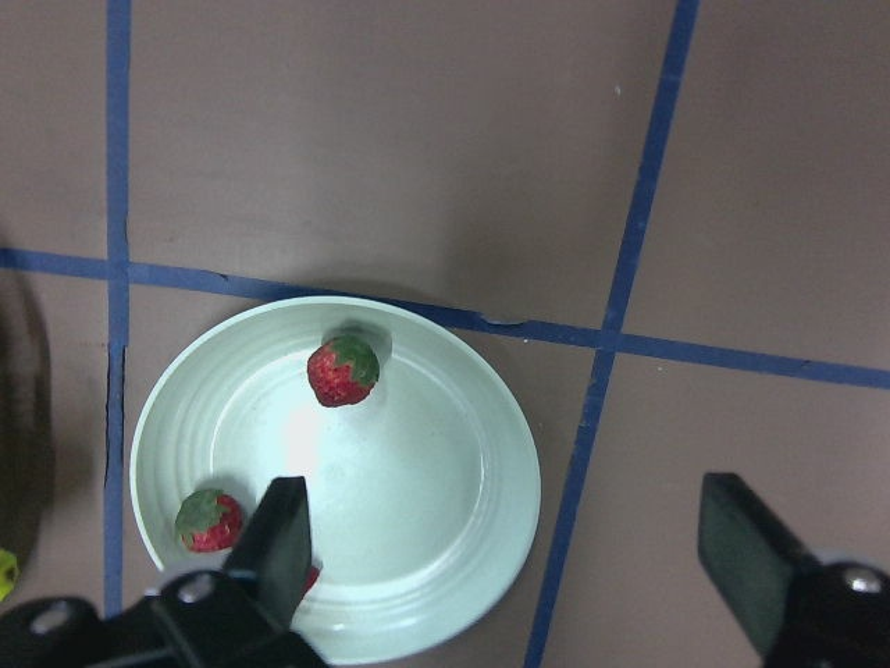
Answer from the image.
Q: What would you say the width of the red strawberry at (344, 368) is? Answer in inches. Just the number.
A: 1.2
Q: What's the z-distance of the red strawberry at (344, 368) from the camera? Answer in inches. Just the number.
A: 11.3
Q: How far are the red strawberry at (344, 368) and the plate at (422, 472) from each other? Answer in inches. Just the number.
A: 3.0
